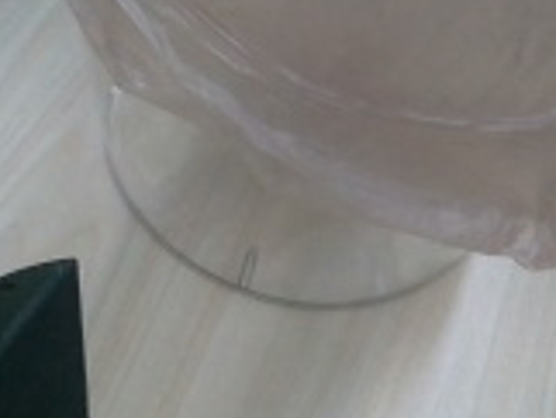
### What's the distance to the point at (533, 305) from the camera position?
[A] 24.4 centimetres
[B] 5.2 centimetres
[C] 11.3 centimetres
A

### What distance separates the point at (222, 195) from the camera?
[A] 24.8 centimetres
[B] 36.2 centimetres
A

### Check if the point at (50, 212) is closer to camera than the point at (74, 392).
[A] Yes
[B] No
B

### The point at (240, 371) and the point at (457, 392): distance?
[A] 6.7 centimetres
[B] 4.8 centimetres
A

